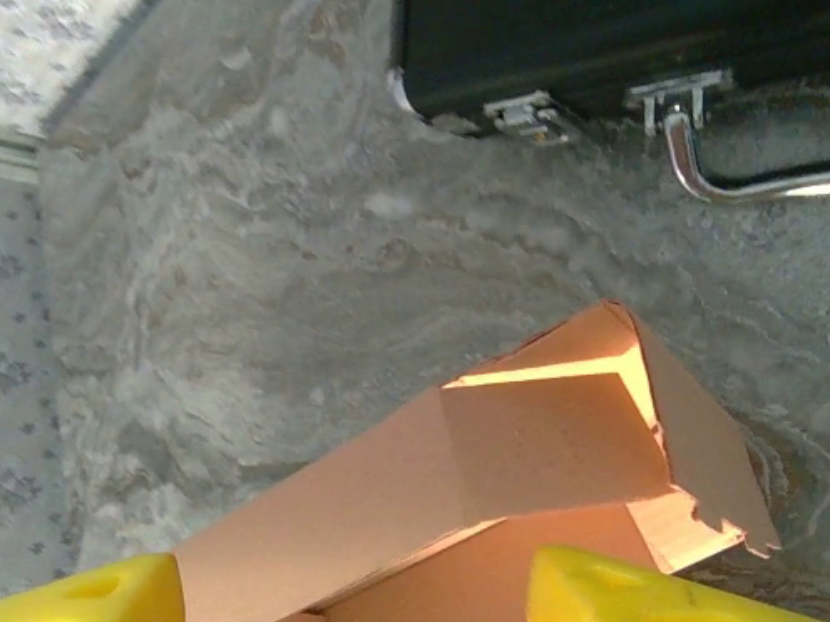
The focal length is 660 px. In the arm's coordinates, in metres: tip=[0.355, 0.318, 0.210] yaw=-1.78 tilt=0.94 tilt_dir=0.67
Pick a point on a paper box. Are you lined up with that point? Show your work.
Paper box: at (444, 484)
Going straight down, the gripper lands at: (544, 528)
Error right in the image ≈ -0.017 m
Error up in the image ≈ 0.009 m
Image right, in the arm's axes = (cos(yaw), sin(yaw)) = (cos(-1.78), sin(-1.78)) = (-0.208, -0.978)
Image up, in the arm's axes = (-sin(yaw), cos(yaw)) = (0.978, -0.208)
Move = error right * image right + error up * image up = -0.017 * (-0.208, -0.978) + 0.009 * (0.978, -0.208) = (0.012, 0.015) m
Goal = tip + move = (0.355, 0.318) + (0.012, 0.015) = (0.367, 0.333) m
Length of the move = sqrt(0.012^2 + 0.015^2) = 0.019 m
Lined up (within 0.02 m)? 0.019 < 0.02, so yes
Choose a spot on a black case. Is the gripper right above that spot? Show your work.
Black case: at (531, 34)
Going straight down, the gripper lands at: (544, 528)
Error right in the image ≈ -0.036 m
Error up in the image ≈ 0.146 m
Image right, in the arm's axes = (cos(yaw), sin(yaw)) = (cos(-1.78), sin(-1.78)) = (-0.208, -0.978)
Image up, in the arm's axes = (-sin(yaw), cos(yaw)) = (0.978, -0.208)
Move = error right * image right + error up * image up = -0.036 * (-0.208, -0.978) + 0.146 * (0.978, -0.208) = (0.150, 0.005) m
Goal = tip + move = (0.355, 0.318) + (0.150, 0.005) = (0.505, 0.323) m
Length of the move = sqrt(0.150^2 + 0.005^2) = 0.150 m
Lined up (within 0.02 m)? 0.150 >= 0.02, so no
